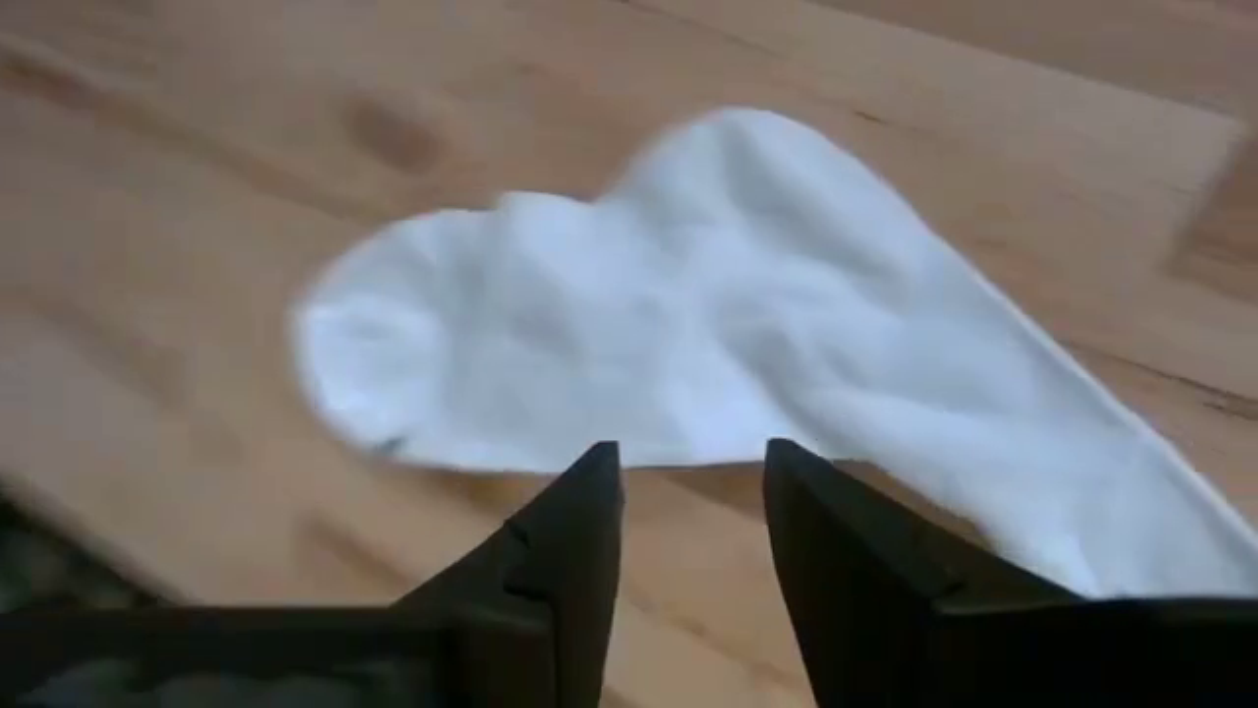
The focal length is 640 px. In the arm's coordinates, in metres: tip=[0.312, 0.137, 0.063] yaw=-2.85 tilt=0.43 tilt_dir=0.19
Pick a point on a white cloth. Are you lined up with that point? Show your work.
White cloth: pixel (718, 311)
Spot straight below the gripper: (786, 359)
Gap right in the image ≈ -0.018 m
Gap up in the image ≈ 0.012 m
Image right, in the arm's axes = (cos(yaw), sin(yaw)) = (cos(-2.85), sin(-2.85)) = (-0.958, -0.287)
Image up, in the arm's axes = (-sin(yaw), cos(yaw)) = (0.287, -0.958)
Move = gap right × image right + gap up × image up = -0.018 × (-0.958, -0.287) + 0.012 × (0.287, -0.958) = (0.021, -0.006) m
Goal = tip + move = (0.312, 0.137) + (0.021, -0.006) = (0.333, 0.131) m
Distance to move = √(0.021² + (-0.006)²) = 0.022 m
Lined up (within 0.02 m)? 0.022 ≥ 0.02, so no
